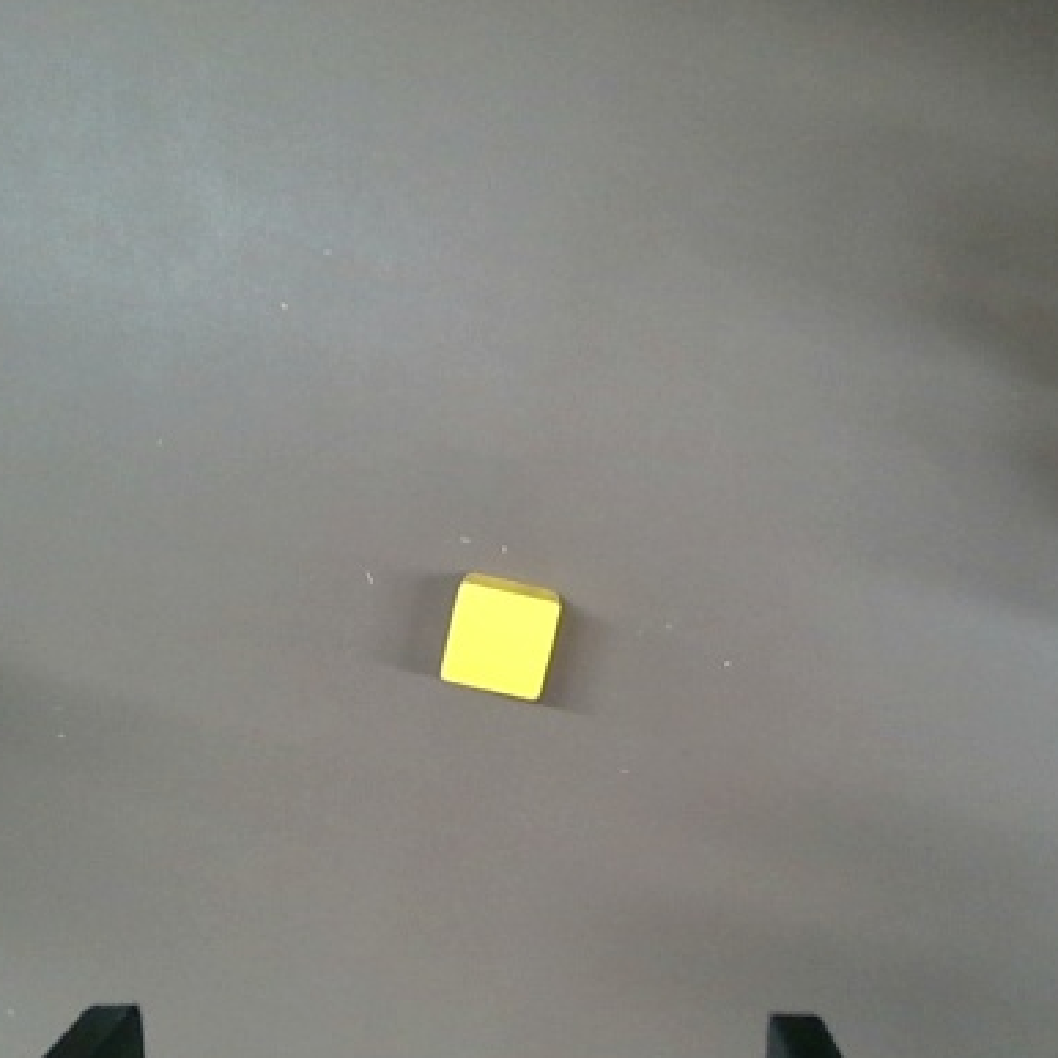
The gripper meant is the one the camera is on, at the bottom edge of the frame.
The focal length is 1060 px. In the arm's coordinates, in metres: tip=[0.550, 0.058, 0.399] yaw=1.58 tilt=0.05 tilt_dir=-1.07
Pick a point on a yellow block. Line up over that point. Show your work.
Yellow block: pixel (508, 620)
Spot straight below the gripper: (540, 674)
Offset right in the image ≈ -0.015 m
Offset up in the image ≈ 0.026 m
Image right, in the arm's axes = (cos(yaw), sin(yaw)) = (cos(1.58), sin(1.58)) = (-0.009, 1.000)
Image up, in the arm's axes = (-sin(yaw), cos(yaw)) = (-1.000, -0.009)
Move = offset right × image right + offset up × image up = -0.015 × (-0.009, 1.000) + 0.026 × (-1.000, -0.009) = (-0.026, -0.015) m
Goal = tip + move = (0.550, 0.058) + (-0.026, -0.015) = (0.524, 0.043) m
Length of the move = √((-0.026)² + (-0.015)²) = 0.030 m
Lined up before the move (within 0.02 m)? 0.030 ≥ 0.02, so no
